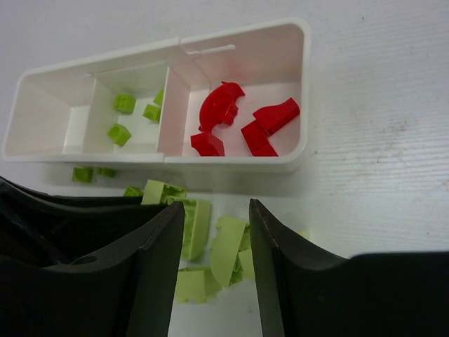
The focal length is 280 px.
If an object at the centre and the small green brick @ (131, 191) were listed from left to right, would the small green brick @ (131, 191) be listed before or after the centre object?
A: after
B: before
B: before
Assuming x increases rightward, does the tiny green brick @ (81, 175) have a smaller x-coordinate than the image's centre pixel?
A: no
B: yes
B: yes
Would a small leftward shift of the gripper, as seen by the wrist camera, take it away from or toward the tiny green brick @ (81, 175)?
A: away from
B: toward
B: toward
